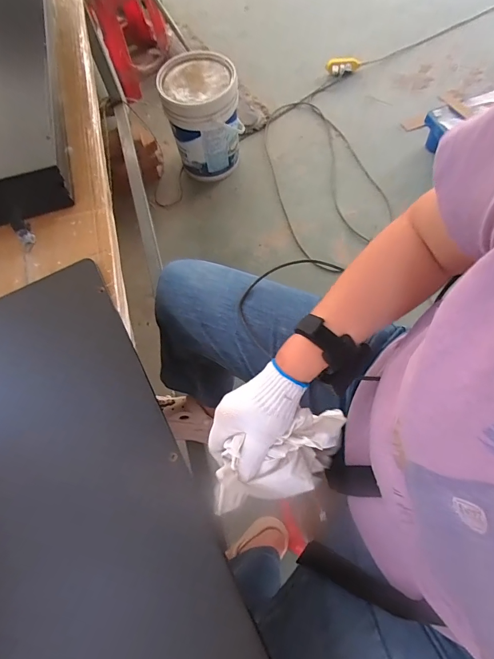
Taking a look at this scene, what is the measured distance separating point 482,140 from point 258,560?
0.734 metres

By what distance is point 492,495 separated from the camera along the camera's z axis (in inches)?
7.32

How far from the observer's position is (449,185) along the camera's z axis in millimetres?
260

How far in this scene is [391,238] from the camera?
1.186 ft

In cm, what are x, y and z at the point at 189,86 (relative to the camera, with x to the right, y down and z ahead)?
(-23.9, -101.1, 147.6)

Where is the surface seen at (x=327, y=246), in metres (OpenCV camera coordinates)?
(0.348, -0.358, 1.538)

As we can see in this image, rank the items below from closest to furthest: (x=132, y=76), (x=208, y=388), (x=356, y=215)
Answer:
(x=208, y=388), (x=356, y=215), (x=132, y=76)

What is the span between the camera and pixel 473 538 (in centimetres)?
20.4

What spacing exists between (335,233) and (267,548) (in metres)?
1.248

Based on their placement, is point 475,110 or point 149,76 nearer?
point 475,110

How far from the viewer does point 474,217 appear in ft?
0.812

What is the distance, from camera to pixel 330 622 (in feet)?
1.308

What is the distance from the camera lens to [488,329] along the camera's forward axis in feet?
0.605

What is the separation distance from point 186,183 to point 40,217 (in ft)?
4.517

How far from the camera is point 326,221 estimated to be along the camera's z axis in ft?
5.202

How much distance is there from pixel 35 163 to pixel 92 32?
973mm

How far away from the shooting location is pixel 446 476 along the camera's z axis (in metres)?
0.209

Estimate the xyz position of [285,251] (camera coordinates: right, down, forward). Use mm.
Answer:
(167, -338, 1539)

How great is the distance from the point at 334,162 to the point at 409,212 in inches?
60.62

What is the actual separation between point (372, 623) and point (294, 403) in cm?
25.8

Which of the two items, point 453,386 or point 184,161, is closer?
point 453,386

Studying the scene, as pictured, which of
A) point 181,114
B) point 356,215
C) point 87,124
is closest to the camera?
point 87,124

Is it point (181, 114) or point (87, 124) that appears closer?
point (87, 124)
